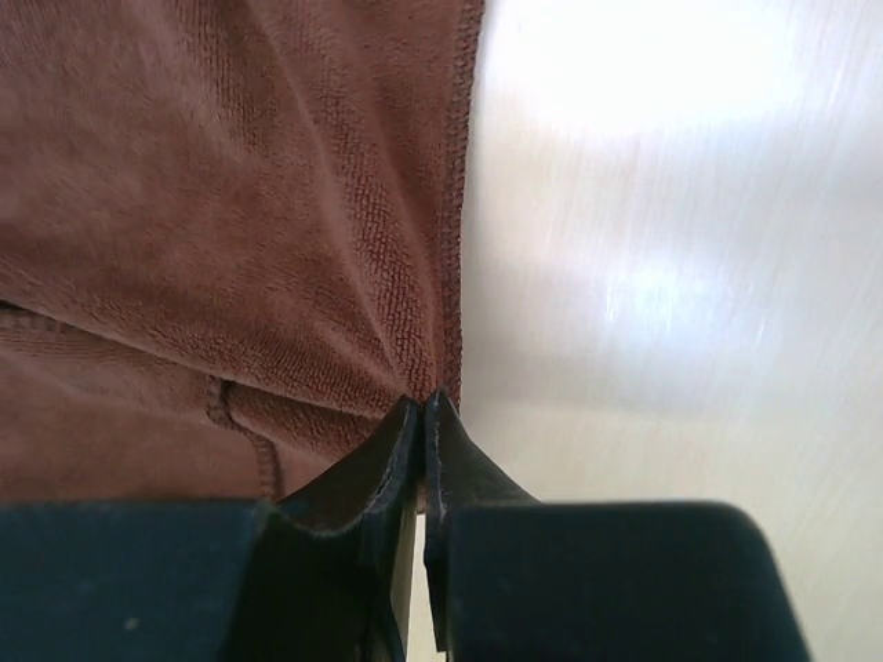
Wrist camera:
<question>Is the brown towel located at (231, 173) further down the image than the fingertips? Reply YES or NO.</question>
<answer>NO.</answer>
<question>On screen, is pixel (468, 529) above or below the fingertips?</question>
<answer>Below.</answer>
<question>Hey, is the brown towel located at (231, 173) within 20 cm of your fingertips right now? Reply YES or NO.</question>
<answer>YES.</answer>
